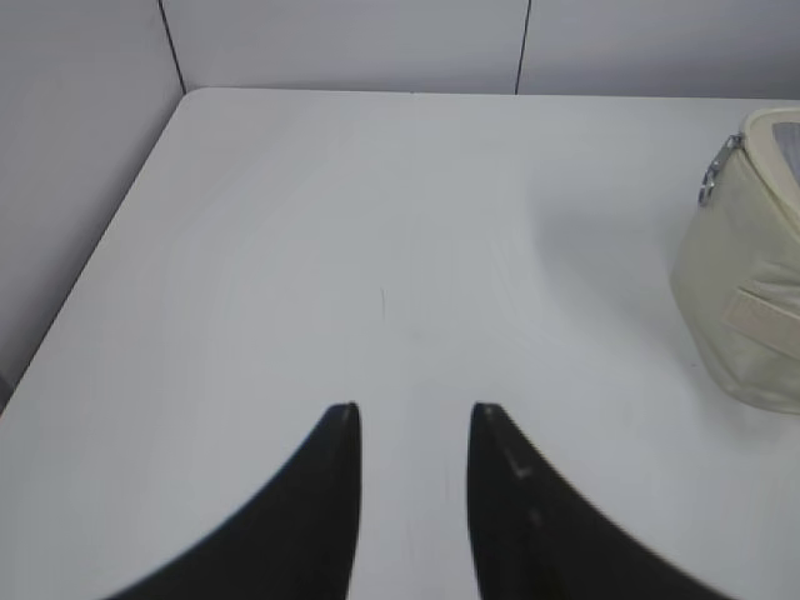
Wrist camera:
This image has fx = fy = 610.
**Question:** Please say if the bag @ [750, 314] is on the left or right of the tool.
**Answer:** right

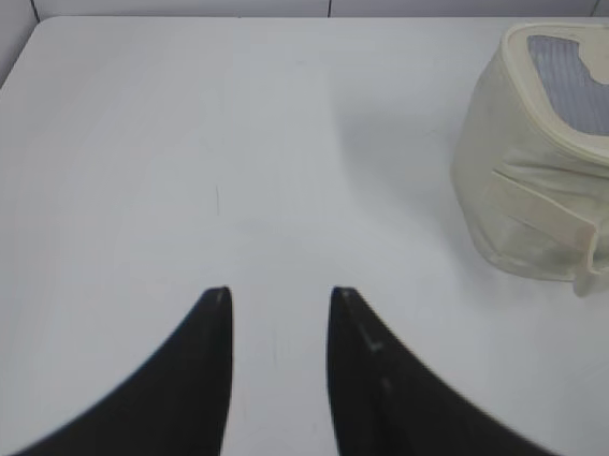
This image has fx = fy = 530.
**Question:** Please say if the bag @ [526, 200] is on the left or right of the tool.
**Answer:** right

